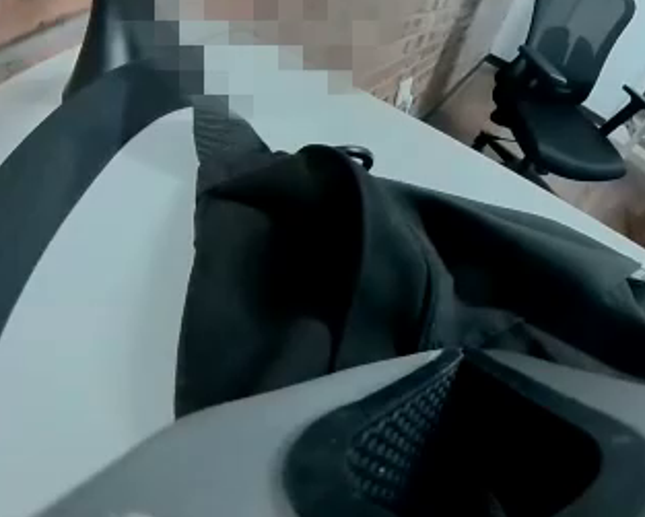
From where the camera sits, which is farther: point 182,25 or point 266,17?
point 266,17

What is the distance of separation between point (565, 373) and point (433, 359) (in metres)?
0.043

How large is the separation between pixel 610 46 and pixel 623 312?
1413 millimetres

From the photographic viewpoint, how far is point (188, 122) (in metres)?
0.174

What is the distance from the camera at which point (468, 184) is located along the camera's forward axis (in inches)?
6.86

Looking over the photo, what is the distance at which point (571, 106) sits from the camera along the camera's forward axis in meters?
0.876

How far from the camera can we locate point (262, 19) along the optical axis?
34.8 cm

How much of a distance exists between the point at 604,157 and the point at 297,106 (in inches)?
43.52

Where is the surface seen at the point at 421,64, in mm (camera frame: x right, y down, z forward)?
(294, -659, 895)

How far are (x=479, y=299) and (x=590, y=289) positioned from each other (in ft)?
0.158

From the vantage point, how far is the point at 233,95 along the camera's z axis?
194mm

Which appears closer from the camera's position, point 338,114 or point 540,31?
point 338,114

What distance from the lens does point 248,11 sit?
1.059 ft

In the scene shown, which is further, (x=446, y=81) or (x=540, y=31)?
(x=446, y=81)

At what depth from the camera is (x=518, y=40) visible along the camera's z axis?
5.253 ft

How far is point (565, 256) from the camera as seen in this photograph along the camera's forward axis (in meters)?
0.101

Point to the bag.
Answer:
(411, 279)

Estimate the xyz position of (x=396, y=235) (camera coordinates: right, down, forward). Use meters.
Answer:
(0.025, -0.008, 0.108)
